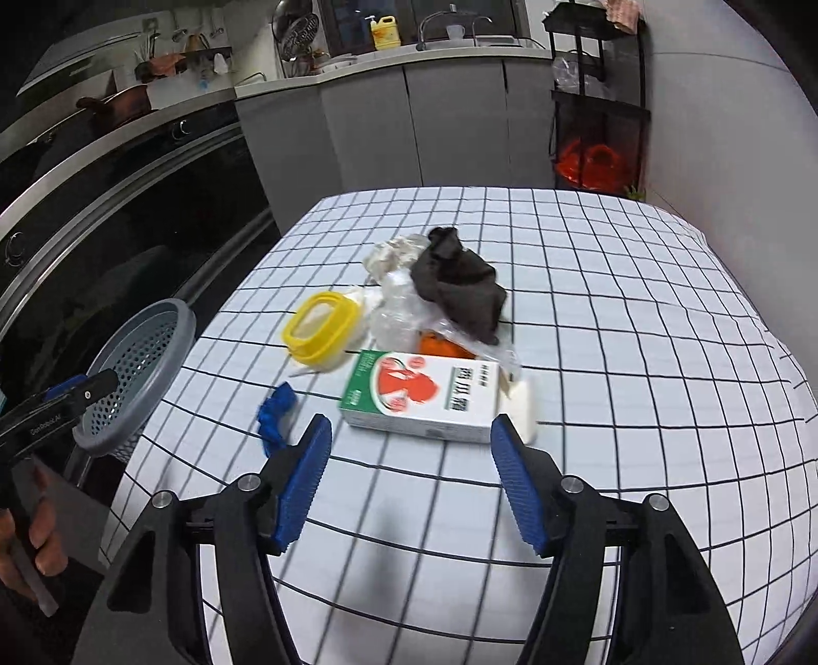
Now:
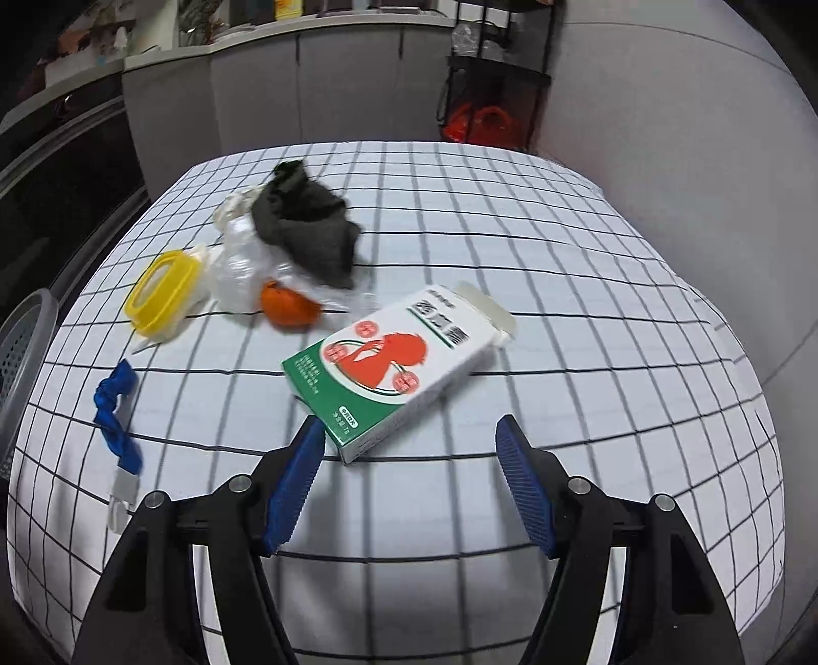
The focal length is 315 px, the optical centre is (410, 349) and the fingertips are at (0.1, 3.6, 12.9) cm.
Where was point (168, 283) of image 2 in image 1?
[333, 323]
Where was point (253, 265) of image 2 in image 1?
[416, 319]
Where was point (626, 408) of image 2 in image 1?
[703, 462]
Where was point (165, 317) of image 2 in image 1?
[328, 351]
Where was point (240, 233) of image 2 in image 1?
[398, 286]
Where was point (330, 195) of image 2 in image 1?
[481, 262]
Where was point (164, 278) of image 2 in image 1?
[329, 318]
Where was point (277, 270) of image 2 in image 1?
[438, 325]
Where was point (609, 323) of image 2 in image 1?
[700, 384]
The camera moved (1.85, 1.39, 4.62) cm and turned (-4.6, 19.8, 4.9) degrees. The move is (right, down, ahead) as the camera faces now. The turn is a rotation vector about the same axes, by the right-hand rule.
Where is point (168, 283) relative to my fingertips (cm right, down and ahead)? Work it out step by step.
Same point in image 1: (333, 323)
Lens distortion: too large to triangulate
Depth ≈ 16.2 cm
Right of the camera ≈ -16.2 cm
Down from the camera ≈ -4.4 cm
From the fingertips = (right, down, depth) - fingertips = (-16.2, -4.4, 16.2) - (0.1, 3.6, 12.9) = (-16.3, -8.0, 3.3) cm
Between the fingers? no
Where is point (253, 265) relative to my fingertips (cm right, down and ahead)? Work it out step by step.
Same point in image 1: (416, 319)
Lens distortion: too large to triangulate
Depth ≈ 16.8 cm
Right of the camera ≈ -9.5 cm
Down from the camera ≈ -5.0 cm
From the fingertips = (right, down, depth) - fingertips = (-9.5, -5.0, 16.8) - (0.1, 3.6, 12.9) = (-9.6, -8.6, 3.9) cm
Between the fingers? no
